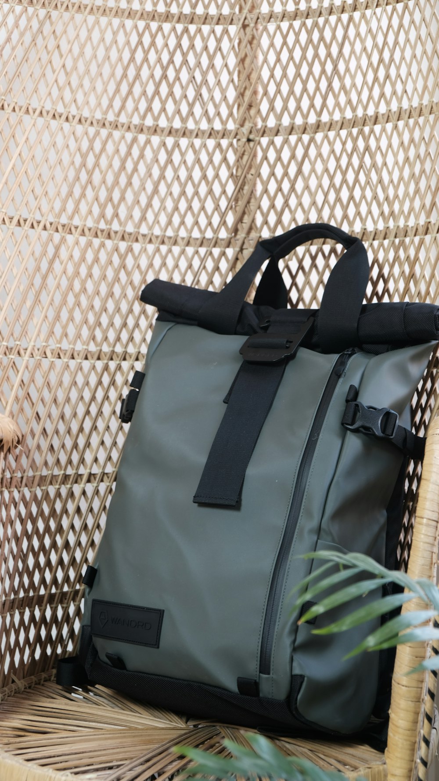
**For the cinch strap at (246, 413), is its width over 0.08 m? (yes/no)**
No.

**Quick check: how far is the black zipper at (296, 514) from the bag side panel at (361, 535)? (Unit: metres)**
About 0.08 m.

**Is the black carry handle at (273, 293)'s width bigger than 0.3 m? (yes/no)**
No.

**How far does the camera sit from the black carry handle at (273, 293)? (Unit: metres)**
About 1.39 m.

**Among the bag side panel at (361, 535) and the black plastic buckle at (274, 345), which one is larger lengthwise?**
The bag side panel.

**Find the distance between the black plastic buckle at (274, 345) and the black carry handle at (273, 293). (Unit: metres)**
About 0.17 m.

